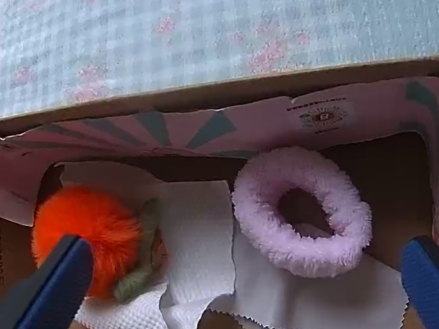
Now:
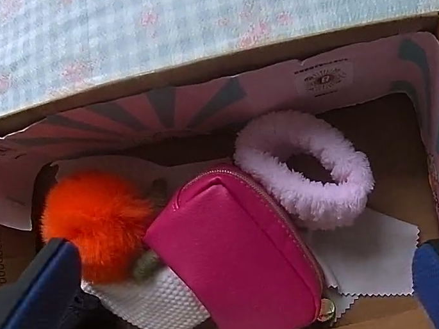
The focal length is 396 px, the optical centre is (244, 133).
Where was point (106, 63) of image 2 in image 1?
[120, 67]
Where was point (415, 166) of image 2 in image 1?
[420, 213]
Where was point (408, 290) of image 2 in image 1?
out of view
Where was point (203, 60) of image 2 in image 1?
[188, 88]
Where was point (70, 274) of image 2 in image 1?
on the gripper
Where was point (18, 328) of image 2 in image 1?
on the gripper
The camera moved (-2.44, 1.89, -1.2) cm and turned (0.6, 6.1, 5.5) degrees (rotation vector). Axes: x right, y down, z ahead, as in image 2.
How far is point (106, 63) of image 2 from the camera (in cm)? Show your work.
Same point in image 1: (120, 67)
Lens distortion: too large to triangulate
Depth by eye ≈ 31.3 cm
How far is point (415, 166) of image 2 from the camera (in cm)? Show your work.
Same point in image 1: (420, 213)
Lens distortion: too large to triangulate
Depth by eye ≈ 23.1 cm
